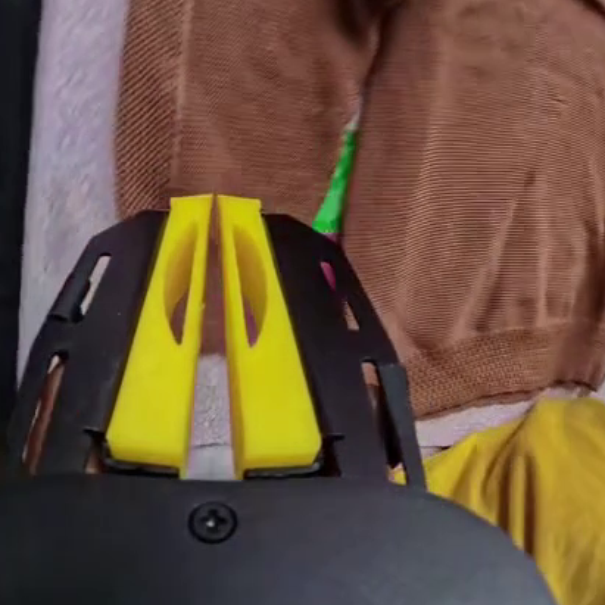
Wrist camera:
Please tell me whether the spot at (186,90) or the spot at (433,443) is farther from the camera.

The spot at (433,443), I'd say.

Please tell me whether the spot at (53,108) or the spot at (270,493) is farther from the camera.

The spot at (53,108), I'd say.

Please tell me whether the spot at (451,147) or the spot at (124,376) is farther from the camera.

The spot at (451,147), I'd say.

